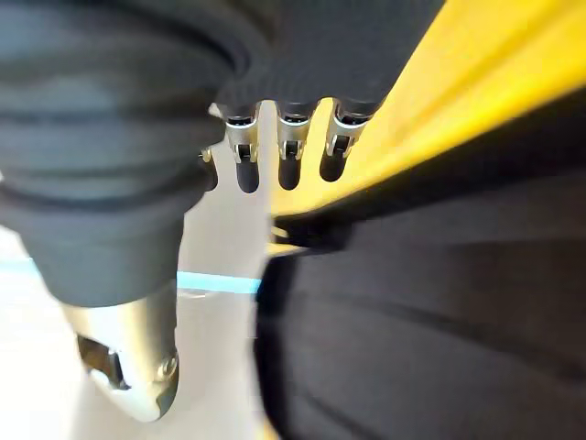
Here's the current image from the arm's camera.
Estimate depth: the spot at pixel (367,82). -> About 8.1 cm.
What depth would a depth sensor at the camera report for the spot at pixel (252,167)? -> It's roughly 18.0 cm from the lens.
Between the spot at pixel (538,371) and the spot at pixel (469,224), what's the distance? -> roughly 8.3 cm
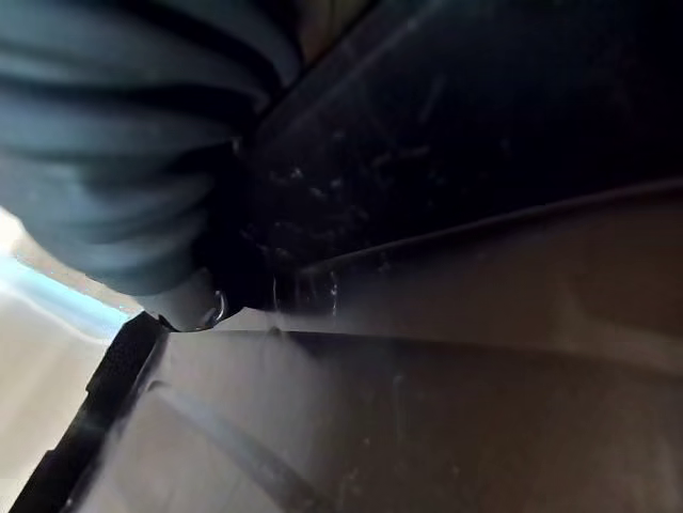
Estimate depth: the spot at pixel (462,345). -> About 6.4 cm.
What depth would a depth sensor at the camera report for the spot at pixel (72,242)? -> It's roughly 7.3 cm from the lens.
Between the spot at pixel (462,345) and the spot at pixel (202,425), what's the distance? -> roughly 8.1 cm
